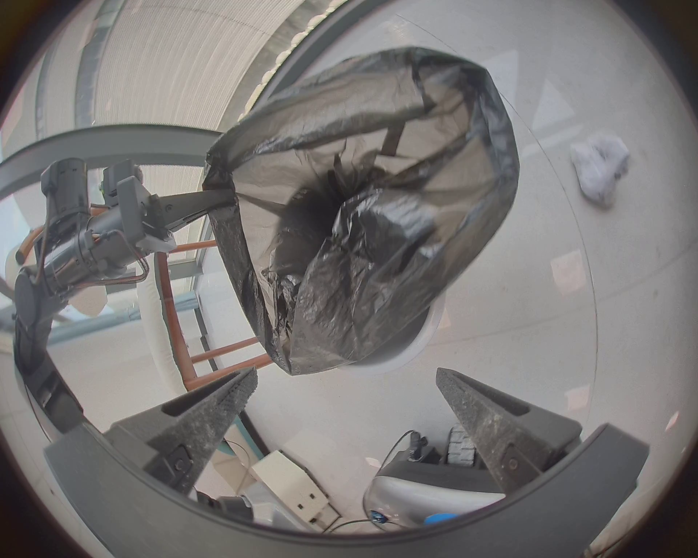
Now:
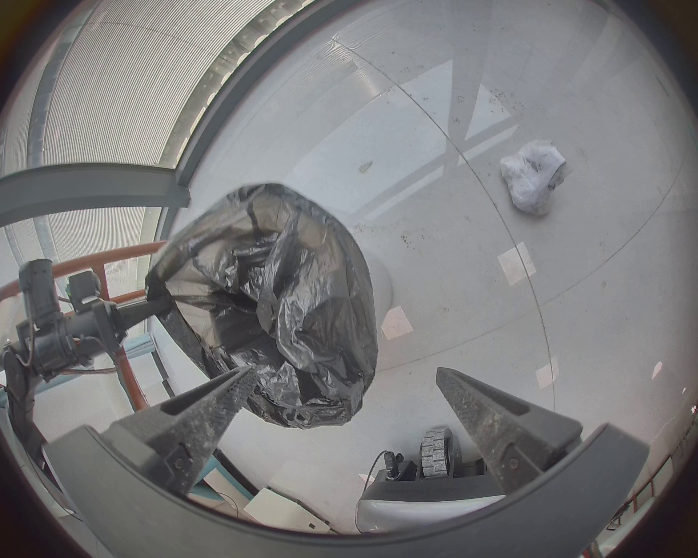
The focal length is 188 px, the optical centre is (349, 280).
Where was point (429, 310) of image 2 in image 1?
[488, 287]
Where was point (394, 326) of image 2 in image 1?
[448, 300]
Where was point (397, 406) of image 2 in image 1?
[433, 386]
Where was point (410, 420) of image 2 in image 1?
[443, 404]
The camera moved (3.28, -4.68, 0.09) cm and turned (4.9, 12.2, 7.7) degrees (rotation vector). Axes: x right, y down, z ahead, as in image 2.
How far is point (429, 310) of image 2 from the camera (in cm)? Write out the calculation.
In image 1: (488, 287)
Lens distortion: too large to triangulate
Depth by eye ≈ 34.3 cm
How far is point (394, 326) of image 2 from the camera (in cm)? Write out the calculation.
In image 1: (448, 300)
Lens distortion: too large to triangulate
Depth by eye ≈ 37.6 cm
